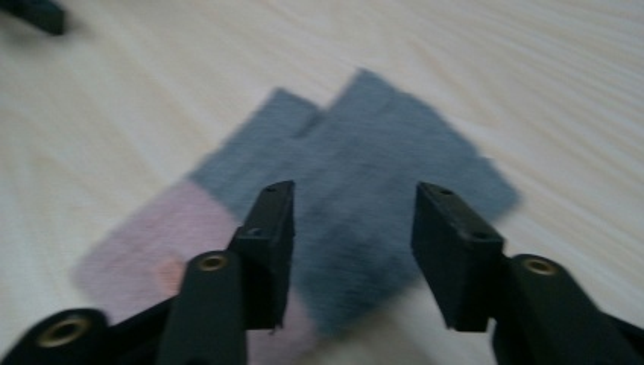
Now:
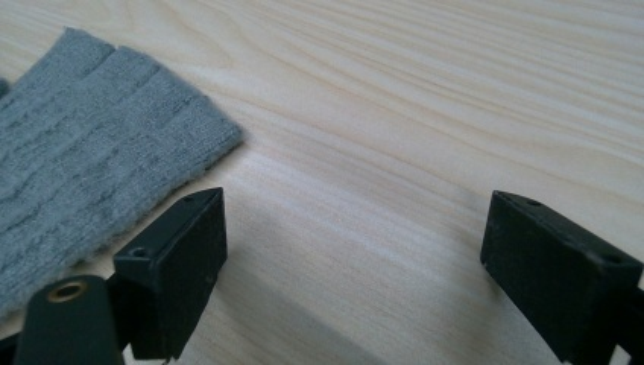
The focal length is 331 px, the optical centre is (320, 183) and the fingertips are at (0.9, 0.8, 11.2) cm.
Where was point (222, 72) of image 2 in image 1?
[484, 129]
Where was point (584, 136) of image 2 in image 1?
out of view
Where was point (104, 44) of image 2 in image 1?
[391, 88]
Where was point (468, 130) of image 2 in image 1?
out of view
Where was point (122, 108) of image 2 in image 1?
[418, 154]
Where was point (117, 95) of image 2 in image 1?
[412, 140]
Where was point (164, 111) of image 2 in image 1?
[452, 164]
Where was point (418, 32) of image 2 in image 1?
out of view
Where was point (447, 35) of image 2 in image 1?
out of view
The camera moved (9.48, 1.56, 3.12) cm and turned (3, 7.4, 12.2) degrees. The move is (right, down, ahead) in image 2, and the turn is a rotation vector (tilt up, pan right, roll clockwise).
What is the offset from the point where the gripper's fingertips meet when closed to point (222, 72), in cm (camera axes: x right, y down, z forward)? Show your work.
Same point in image 1: (484, 129)
Lens distortion: small
Corrected for the turn = (484, 129) rotated by (-3, -7.4, -12.2) degrees = (421, 122)
Shift in x = 421 - 222 = 199 px
Pixels from centre = 421 - 320 = 101 px
Depth = (focal length * move right - pixels from centre * move ahead) / shift = (331 * 9.48 - 101 * 3.12) / 199 = (3137.88 - 315.12) / 199 = 2822.76 / 199 = 14.2 cm
Right of the camera = (x - centre x) * depth / focal length = (222 - 320) * 14.2 / 331 = -4.2 cm
Down from the camera = (y - centre y) * depth / focal length = (72 - 183) * 14.2 / 331 = -4.8 cm
Offset = (right, down, depth) - fingertips = (-4.2, -4.8, 14.2) - (0.9, 0.8, 11.2) = (-5.1, -5.6, 3.0) cm
Between the fingers? no
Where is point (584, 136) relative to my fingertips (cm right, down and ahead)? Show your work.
Same point in image 1: out of view, so can't triangulate
Depth ≈ 12.4 cm
Right of the camera = (x - centre x) * depth / focal length = (584 - 320) * 12.4 / 331 = 9.9 cm
Down from the camera = (y - centre y) * depth / focal length = (136 - 183) * 12.4 / 331 = -1.8 cm
Offset = (right, down, depth) - fingertips = (9.9, -1.8, 12.4) - (0.9, 0.8, 11.2) = (9.0, -2.6, 1.2) cm
Between the fingers? no
